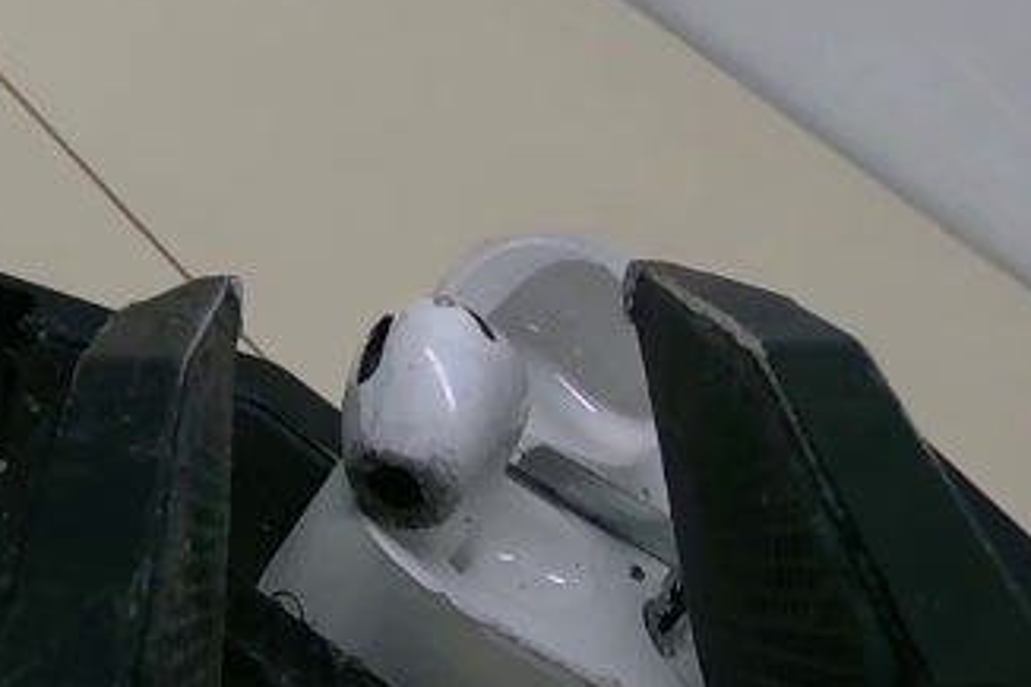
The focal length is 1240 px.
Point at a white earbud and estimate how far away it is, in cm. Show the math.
Location: (434, 413)
Opposite edges: (378, 519), (478, 318)
Size in pixels = sqrt((478 - 378)^2 + (519 - 318)^2) = 225 px
True size ≈ 1.9 cm
Depth = focal length * true size / size in pixels = 1240 * 1.9 / 225 = 10.5 cm
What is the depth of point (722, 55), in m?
0.711
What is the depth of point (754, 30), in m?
0.697
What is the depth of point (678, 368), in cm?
8.9
